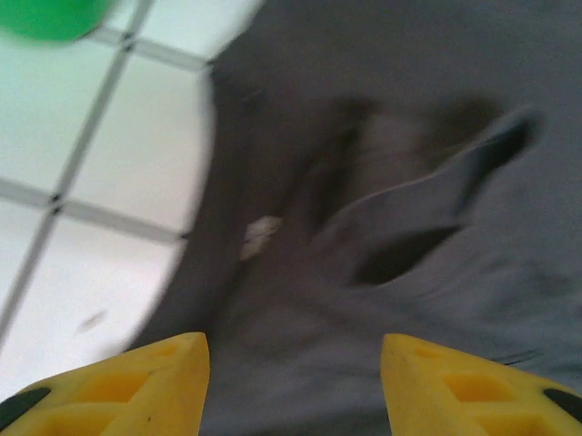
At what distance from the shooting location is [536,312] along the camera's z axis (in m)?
0.203

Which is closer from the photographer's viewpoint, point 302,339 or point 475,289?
point 302,339

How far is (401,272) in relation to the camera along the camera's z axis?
0.197m

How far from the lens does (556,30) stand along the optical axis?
0.247m

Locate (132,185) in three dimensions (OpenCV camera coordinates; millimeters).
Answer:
(-82, -18, 187)

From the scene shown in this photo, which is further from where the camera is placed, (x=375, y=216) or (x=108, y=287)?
(x=375, y=216)

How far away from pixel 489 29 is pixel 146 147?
23.4 centimetres

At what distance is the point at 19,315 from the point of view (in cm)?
16.9

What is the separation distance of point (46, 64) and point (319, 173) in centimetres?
16.0

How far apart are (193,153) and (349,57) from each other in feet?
0.369

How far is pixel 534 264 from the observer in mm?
210

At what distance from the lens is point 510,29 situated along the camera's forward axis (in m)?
0.241

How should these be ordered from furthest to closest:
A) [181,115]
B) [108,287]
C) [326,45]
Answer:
[326,45] > [181,115] > [108,287]

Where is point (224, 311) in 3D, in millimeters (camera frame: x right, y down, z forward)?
(-33, 45, 180)

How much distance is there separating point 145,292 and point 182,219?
4.1cm

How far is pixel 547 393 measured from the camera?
6.2 cm

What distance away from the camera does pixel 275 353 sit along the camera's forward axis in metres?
0.177

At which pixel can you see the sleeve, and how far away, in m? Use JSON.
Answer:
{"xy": [427, 200], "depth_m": 0.208}
